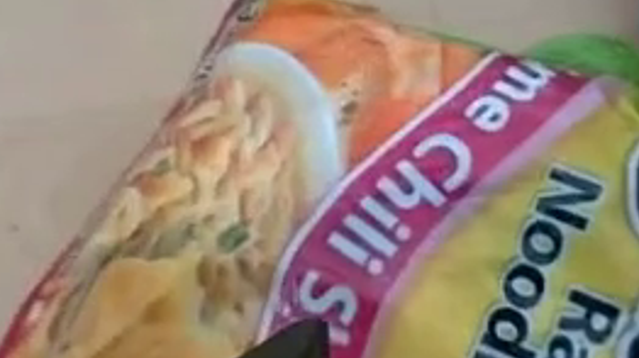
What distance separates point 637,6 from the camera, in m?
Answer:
0.173 m
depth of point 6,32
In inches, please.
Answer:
7.4 in
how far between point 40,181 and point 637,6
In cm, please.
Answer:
13.7 cm
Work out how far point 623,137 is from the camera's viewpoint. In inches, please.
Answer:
4.9 in
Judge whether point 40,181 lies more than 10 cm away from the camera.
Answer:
yes
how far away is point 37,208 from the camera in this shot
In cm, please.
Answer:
17.6 cm
